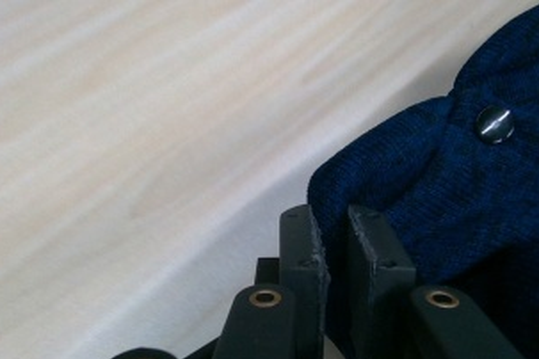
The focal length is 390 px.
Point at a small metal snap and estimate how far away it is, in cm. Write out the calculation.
Position in the image: (493, 125)
Opposite edges: (475, 124), (513, 124)
Span in the image = 513 − 475 = 38 px
Actual span ≈ 1.2 cm
Distance from the camera = focal length × actual span ÷ span in the image = 390 × 1.2 ÷ 38 = 12.3 cm
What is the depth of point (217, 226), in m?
0.15
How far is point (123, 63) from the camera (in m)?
0.19
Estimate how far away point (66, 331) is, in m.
0.13
